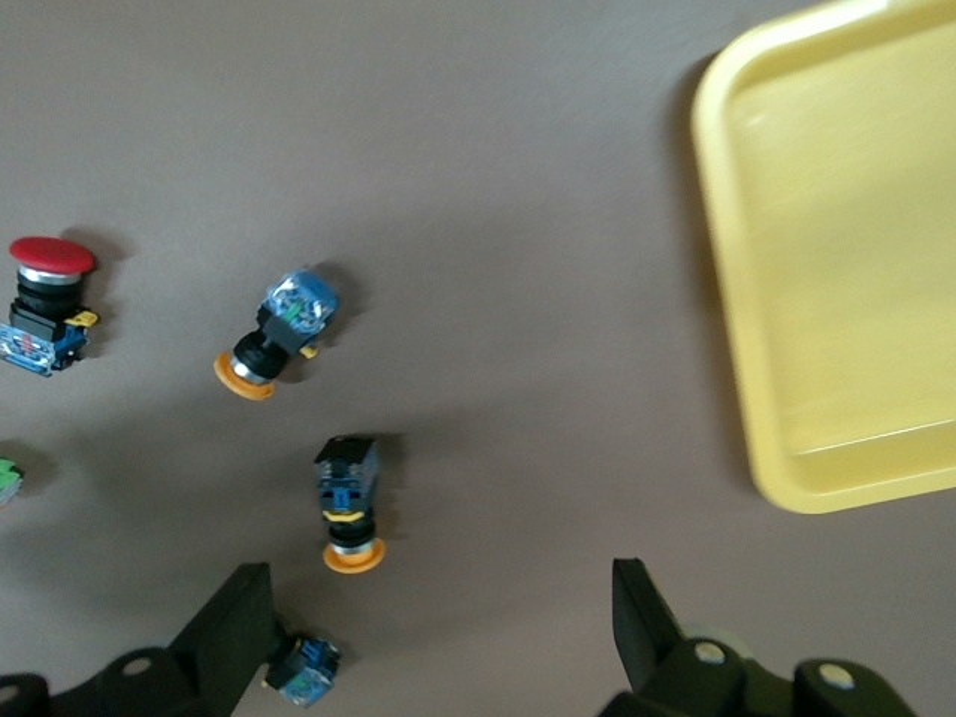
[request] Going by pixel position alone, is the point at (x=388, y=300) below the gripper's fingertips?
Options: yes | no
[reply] no
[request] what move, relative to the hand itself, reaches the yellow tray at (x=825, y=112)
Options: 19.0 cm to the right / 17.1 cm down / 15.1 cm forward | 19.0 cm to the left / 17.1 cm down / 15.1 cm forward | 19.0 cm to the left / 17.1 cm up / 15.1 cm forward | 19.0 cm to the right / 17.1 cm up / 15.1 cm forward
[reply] 19.0 cm to the right / 17.1 cm up / 15.1 cm forward
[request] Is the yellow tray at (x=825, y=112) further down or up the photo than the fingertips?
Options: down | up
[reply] up
